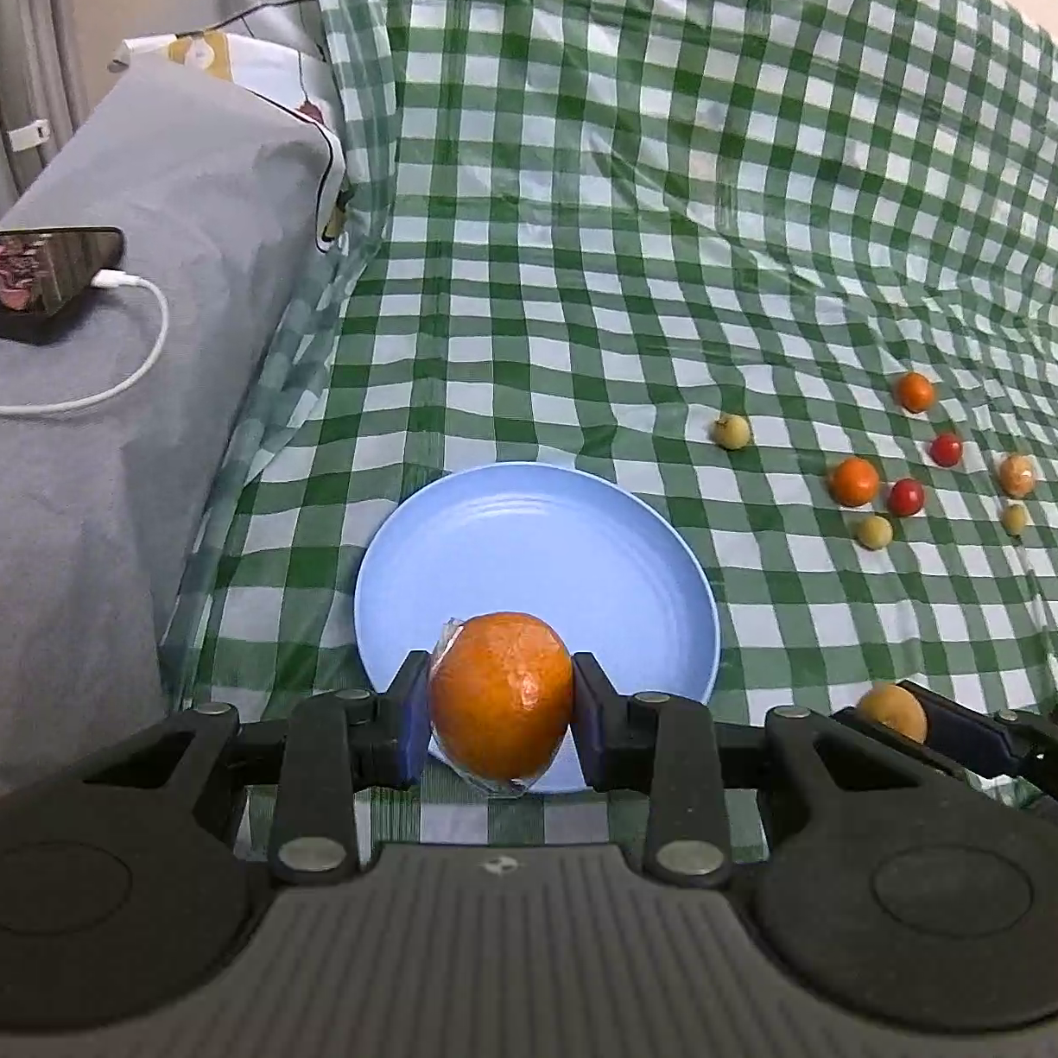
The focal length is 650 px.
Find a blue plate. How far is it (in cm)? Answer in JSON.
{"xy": [523, 541], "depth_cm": 37.4}
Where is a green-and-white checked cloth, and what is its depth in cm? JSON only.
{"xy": [696, 238], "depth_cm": 58.1}
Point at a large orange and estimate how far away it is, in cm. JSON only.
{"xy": [502, 705], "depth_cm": 12.7}
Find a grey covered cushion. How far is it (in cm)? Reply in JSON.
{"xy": [91, 368], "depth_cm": 23.3}
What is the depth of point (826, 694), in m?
0.34
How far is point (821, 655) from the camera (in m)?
0.36
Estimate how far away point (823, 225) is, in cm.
60.8
